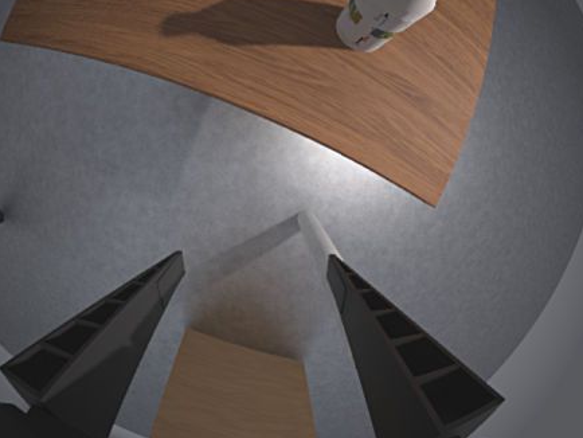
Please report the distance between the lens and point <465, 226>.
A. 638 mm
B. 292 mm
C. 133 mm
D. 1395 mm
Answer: D
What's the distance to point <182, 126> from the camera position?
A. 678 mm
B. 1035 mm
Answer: B
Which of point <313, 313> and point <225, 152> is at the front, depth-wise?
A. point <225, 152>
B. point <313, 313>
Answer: A
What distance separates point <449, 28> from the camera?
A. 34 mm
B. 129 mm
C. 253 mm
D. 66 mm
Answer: C
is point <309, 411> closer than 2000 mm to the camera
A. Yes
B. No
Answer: A
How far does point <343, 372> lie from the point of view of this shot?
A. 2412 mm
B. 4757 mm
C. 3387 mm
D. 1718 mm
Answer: D
